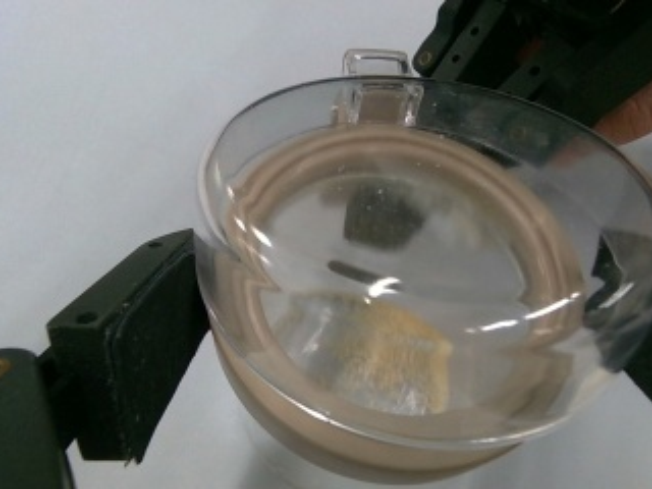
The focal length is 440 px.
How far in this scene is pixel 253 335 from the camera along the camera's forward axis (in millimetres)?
75

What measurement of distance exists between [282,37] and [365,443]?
269mm

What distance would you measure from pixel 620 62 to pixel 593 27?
0.039 feet

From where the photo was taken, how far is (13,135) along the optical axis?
0.22 metres

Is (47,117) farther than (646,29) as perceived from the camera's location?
Yes

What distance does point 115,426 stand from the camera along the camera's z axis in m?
0.07

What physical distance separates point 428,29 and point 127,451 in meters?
0.31

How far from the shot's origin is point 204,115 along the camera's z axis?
0.779 ft

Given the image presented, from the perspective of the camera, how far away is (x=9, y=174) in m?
0.21

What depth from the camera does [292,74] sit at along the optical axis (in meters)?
0.26

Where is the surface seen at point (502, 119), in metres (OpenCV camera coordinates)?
(0.041, -0.029, 0.101)

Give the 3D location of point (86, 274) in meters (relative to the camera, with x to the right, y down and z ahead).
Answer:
(-0.096, 0.012, 0.184)

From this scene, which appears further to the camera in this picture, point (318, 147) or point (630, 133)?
point (630, 133)

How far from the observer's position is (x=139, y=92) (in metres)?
0.24

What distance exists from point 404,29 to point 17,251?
0.26 meters

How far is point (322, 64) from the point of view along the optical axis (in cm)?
27.0

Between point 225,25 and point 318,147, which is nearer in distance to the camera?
point 318,147
